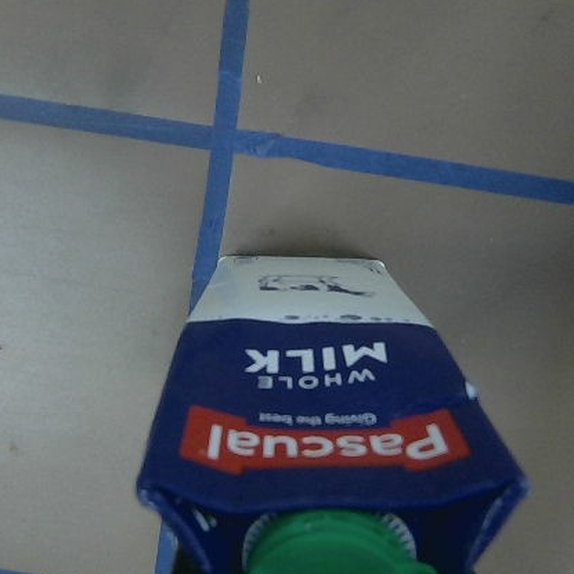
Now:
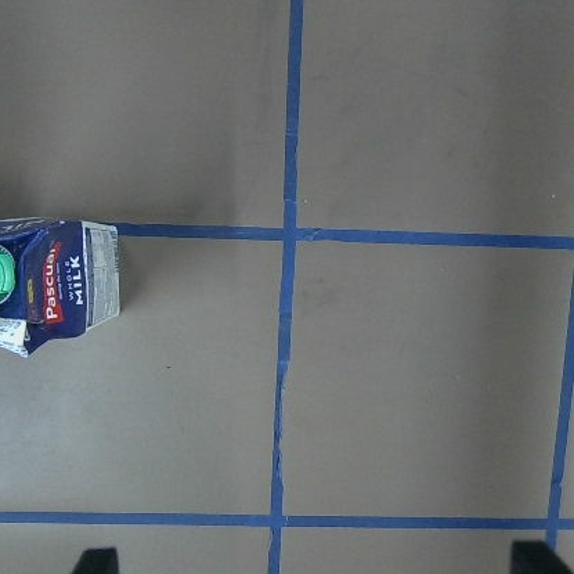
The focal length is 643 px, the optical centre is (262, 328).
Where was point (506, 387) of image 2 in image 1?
[566, 448]
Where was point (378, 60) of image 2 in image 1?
out of view
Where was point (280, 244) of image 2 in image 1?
[204, 155]
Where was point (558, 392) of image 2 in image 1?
out of view
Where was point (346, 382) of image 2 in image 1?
hidden
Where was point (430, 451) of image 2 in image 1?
hidden
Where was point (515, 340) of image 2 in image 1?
out of view
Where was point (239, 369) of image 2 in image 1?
[118, 365]
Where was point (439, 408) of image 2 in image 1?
hidden
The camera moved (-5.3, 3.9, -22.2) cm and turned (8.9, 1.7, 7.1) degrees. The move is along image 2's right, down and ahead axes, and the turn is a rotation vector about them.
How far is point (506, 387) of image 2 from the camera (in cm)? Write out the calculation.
Match in image 1: (566, 448)
Lens distortion: small
Corrected for the turn = (566, 448) rotated by (-8.9, -1.7, -7.1) degrees = (573, 513)
Shift in y = 513 - 387 = 126 px
Pixels from centre = 513 - 328 = 185 px
Depth = (focal length * move down - pixels from centre * move ahead) / shift = (643 * 3.9 - 185 * (-22.2)) / 126 = (2507.7 - (-4107)) / 126 = 6614.7 / 126 = 52.5 cm
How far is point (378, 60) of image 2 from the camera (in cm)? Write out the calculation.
Match in image 1: out of view, so can't triangulate
Depth by eye: about 48.5 cm
